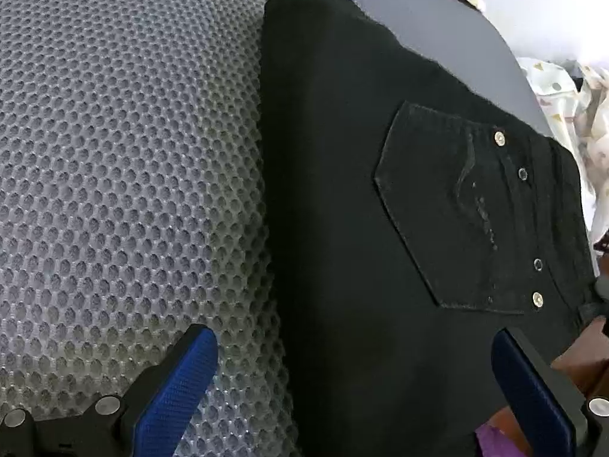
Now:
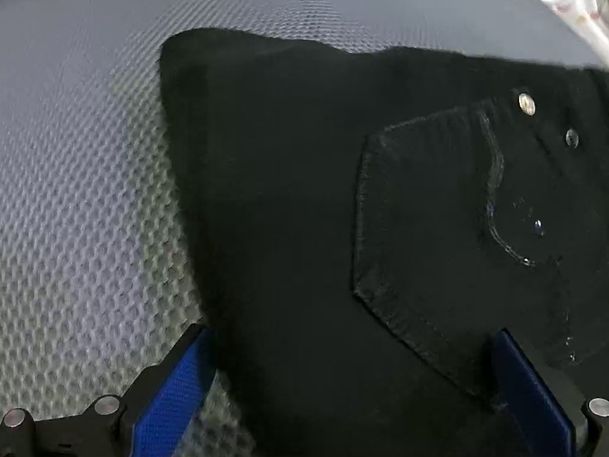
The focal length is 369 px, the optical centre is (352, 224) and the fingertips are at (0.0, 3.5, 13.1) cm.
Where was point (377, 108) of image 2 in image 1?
[412, 89]
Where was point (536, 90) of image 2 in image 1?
[509, 134]
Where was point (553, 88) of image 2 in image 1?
[521, 138]
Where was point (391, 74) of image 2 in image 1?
[427, 74]
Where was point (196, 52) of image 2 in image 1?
out of view
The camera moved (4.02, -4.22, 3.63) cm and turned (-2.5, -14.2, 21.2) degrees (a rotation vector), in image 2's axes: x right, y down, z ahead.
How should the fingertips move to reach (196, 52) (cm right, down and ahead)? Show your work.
In image 1: out of view, so can't triangulate
Estimated depth ≈ 11.2 cm
Right of the camera ≈ -5.5 cm
Down from the camera ≈ -6.1 cm
Offset = (right, down, depth) - fingertips = (-5.5, -6.1, 11.2) - (0.0, 3.5, 13.1) = (-5.5, -9.6, -1.9) cm
Would the fingertips close on that exact spot? no
